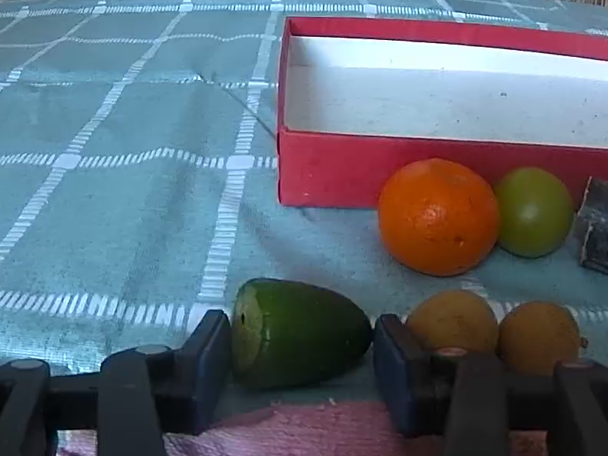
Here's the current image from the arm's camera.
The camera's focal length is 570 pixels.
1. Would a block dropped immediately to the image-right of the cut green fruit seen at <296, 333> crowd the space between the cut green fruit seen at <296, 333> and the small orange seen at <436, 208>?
yes
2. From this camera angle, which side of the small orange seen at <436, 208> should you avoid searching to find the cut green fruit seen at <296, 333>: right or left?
right
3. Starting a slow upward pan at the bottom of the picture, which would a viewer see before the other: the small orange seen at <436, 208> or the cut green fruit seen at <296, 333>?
the cut green fruit
